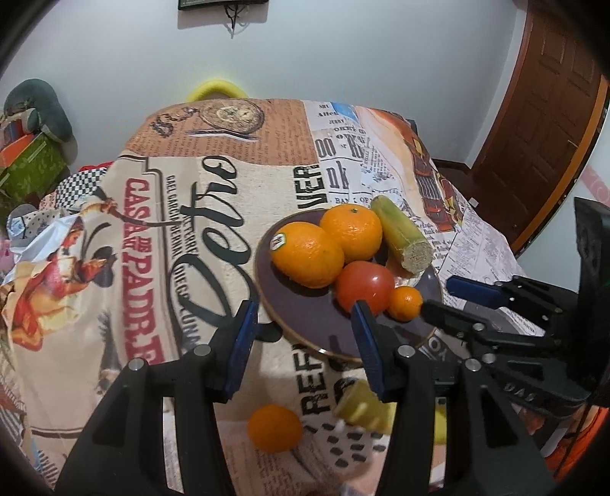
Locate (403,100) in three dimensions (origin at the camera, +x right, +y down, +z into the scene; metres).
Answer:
(0.614, -0.916, 1.177)

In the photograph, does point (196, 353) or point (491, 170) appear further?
point (491, 170)

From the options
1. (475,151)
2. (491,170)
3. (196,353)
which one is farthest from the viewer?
(475,151)

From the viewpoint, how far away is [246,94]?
965 millimetres

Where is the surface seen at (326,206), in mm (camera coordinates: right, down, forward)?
(26, -51, 303)

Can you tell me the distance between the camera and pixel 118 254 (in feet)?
0.614

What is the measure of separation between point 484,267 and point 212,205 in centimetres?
37.6

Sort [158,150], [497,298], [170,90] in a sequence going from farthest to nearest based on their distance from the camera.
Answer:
[170,90]
[158,150]
[497,298]

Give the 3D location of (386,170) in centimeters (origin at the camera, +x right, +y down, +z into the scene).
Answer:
(13.2, -12.4, 35.7)

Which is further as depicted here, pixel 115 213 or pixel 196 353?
pixel 115 213

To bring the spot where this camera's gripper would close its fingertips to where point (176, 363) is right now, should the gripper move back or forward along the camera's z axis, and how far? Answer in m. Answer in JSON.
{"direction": "back", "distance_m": 0.063}

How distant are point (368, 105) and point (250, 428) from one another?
58.18 inches

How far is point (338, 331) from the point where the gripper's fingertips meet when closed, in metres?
0.066

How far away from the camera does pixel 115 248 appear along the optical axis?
7.65 inches

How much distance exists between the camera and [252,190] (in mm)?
306

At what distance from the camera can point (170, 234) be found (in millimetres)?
235

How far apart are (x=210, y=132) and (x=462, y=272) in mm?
431

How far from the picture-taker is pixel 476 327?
106 mm

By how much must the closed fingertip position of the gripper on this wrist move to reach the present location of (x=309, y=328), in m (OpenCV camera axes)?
(0.003, 0.029, 0.044)

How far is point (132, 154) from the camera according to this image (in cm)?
26.6

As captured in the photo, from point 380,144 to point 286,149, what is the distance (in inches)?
6.92

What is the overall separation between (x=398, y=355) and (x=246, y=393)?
0.432 feet

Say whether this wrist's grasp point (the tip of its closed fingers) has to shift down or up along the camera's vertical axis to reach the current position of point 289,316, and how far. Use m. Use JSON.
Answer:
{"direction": "down", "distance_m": 0.020}

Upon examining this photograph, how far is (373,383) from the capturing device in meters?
0.072

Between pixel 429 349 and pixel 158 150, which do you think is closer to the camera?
pixel 429 349

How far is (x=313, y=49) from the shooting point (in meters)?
0.849

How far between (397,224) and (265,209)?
0.158 m
